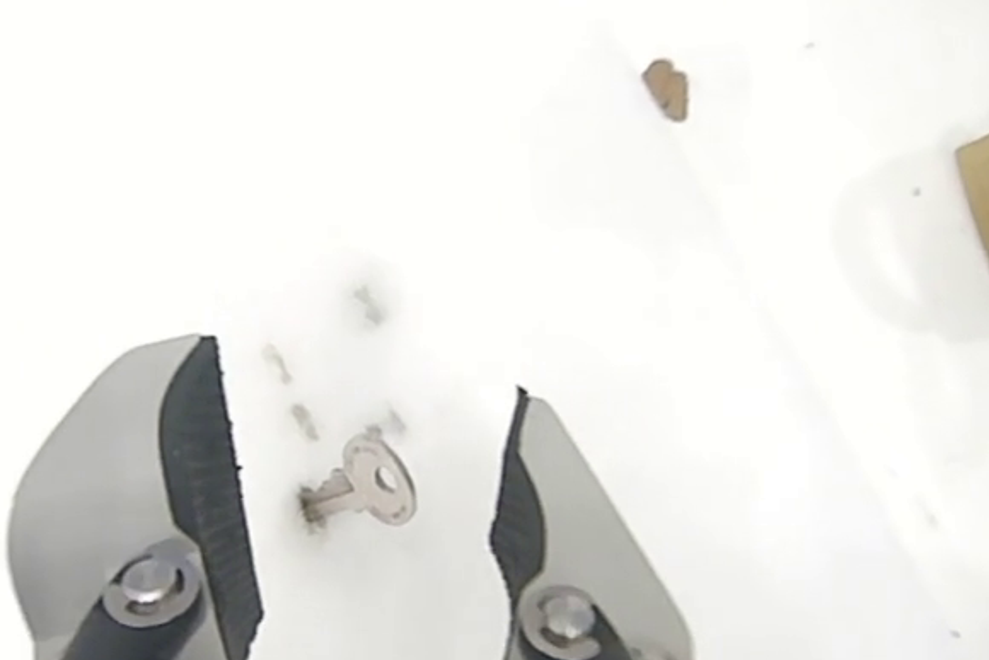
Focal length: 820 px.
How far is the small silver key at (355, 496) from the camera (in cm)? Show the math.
Physical size ≈ 2.5 cm
Edges: (315, 526), (403, 463)
Size in pixels = √((403 - 315)² + (526 - 463)²) = 108 px
Distance from the camera = focal length · physical size / size in pixels = 820 · 2.5 / 108 = 19.0 cm
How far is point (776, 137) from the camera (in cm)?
18.1
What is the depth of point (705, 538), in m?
0.181
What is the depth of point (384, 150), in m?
0.182
